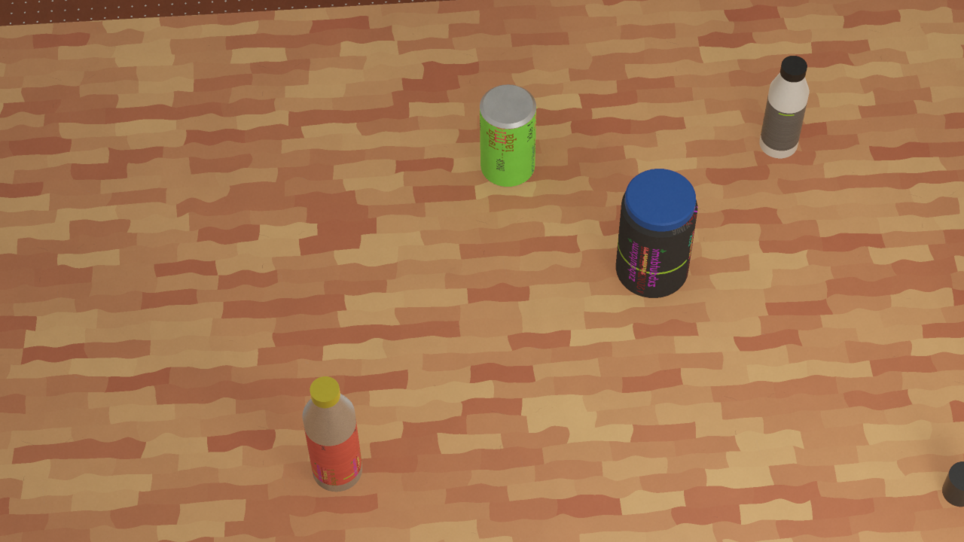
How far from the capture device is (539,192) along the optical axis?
2226 millimetres

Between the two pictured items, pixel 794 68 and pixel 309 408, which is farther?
pixel 794 68

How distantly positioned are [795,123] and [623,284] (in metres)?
0.289

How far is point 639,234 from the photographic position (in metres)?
2.039

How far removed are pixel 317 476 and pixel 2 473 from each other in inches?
13.73

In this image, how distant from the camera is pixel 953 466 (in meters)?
1.974

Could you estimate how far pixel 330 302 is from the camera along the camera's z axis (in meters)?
2.141

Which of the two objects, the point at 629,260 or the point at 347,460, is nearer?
the point at 347,460

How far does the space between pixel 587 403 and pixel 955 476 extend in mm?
405

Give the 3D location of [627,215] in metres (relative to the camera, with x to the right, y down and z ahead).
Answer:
(0.161, -0.061, 2.043)

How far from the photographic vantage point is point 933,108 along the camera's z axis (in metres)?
2.291

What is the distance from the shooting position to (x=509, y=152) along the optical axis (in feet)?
7.113

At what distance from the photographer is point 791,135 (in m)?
2.216

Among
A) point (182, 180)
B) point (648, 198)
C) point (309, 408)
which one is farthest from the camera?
point (182, 180)

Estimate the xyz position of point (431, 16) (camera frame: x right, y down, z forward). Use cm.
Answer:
(-6.5, -32.8, 238.2)

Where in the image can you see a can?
[507, 135]

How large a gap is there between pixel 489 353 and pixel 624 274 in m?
0.182

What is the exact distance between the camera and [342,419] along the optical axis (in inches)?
74.72
